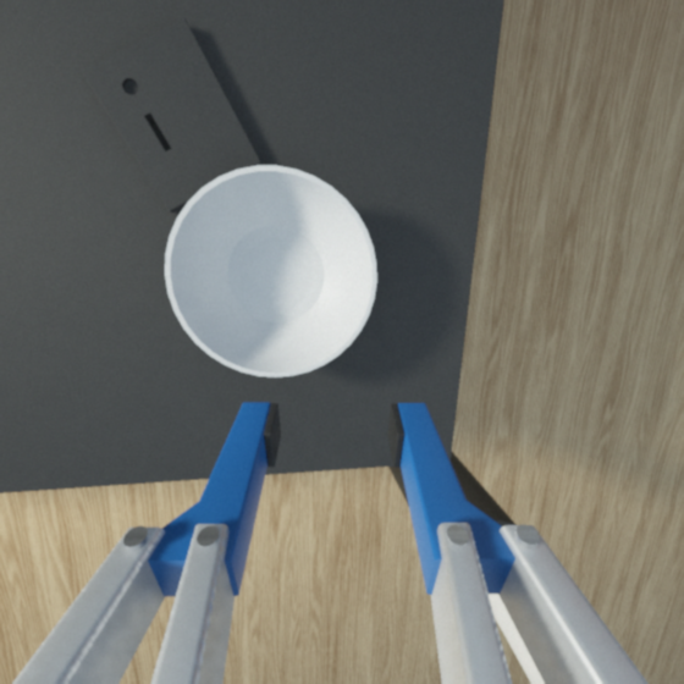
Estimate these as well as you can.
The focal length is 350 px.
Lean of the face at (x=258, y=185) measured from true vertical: 27°
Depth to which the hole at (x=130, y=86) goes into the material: 0.3 cm
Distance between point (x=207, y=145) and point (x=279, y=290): 10.5 cm
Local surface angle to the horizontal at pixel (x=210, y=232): 52°
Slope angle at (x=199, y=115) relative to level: 0°
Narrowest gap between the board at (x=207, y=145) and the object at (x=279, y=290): 2.0 cm
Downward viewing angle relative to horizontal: 73°
